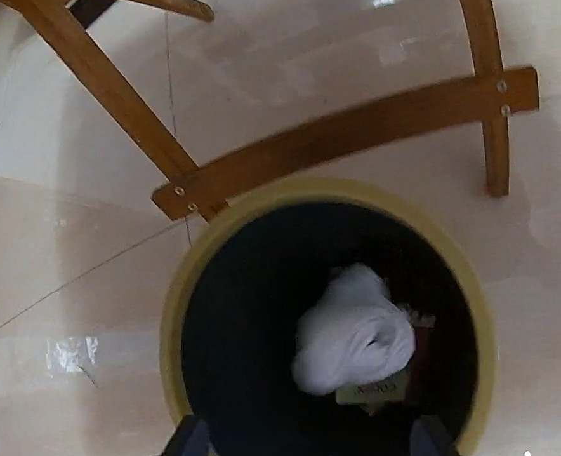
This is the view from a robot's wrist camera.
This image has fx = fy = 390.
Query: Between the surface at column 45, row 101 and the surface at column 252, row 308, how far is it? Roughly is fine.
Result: 0.97 m.
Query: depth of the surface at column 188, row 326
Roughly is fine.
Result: 0.30 m.
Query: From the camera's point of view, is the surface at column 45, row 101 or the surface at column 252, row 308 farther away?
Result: The surface at column 45, row 101.
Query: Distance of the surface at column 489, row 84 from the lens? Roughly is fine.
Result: 0.31 m.
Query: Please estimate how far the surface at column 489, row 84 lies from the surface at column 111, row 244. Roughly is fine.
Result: 0.63 m.
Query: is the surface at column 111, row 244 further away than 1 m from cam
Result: Nope.
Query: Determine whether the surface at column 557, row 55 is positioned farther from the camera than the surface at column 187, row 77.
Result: Nope.
